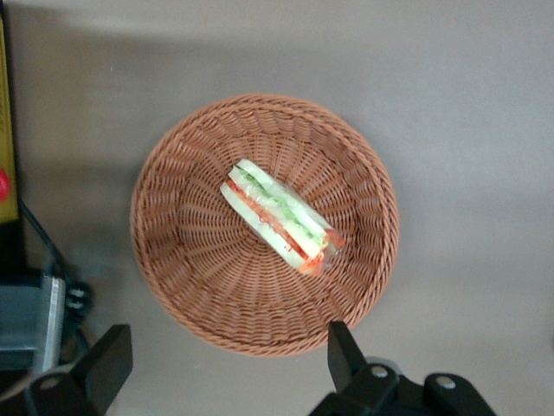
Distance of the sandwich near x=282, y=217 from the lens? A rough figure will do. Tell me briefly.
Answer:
It's 31 centimeters away.
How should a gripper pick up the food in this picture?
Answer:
Grip it gently across its narrow sides so the soft filling isn't crushed.
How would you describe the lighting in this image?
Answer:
The lighting is soft and rather dim, with faint shadows and reflections on the surface.
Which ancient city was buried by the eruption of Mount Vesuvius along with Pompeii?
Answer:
Herculaneum was also buried when Mount Vesuvius erupted in AD 79.
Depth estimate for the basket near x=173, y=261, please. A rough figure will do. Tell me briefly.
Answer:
Approximately 41 centimeters.
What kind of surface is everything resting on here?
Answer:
A plain, smooth grey surface.
